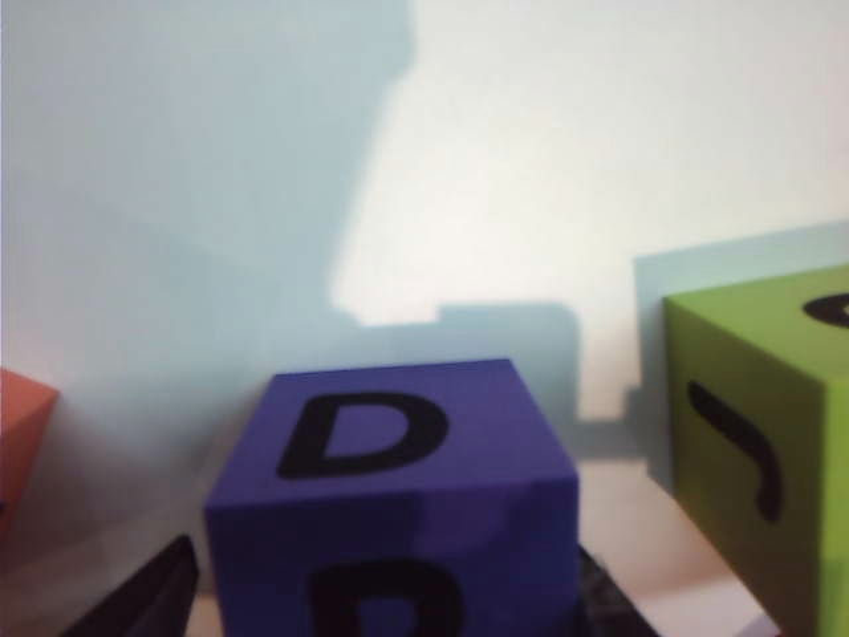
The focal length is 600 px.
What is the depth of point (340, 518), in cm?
8.1
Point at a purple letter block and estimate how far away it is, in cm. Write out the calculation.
Pixel: (386, 465)
Edges: (210, 498), (577, 498)
Size in pixels = 577 - 210 = 367 px
Actual size ≈ 5.0 cm
Distance from the camera = focal length * actual size / size in pixels = 600 * 5.0 / 367 = 8.2 cm
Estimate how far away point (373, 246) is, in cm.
12.1
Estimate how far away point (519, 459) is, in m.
0.087
